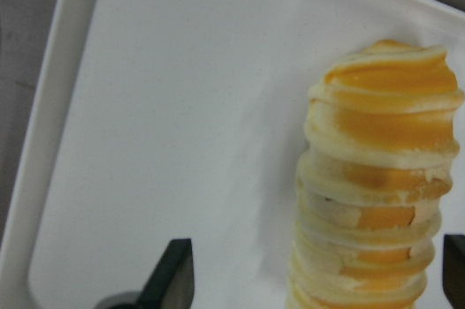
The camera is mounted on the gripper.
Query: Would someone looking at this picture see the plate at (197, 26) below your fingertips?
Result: no
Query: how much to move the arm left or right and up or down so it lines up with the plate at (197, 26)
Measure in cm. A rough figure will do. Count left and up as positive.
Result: 5, 9
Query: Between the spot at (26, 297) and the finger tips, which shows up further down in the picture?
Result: the spot at (26, 297)
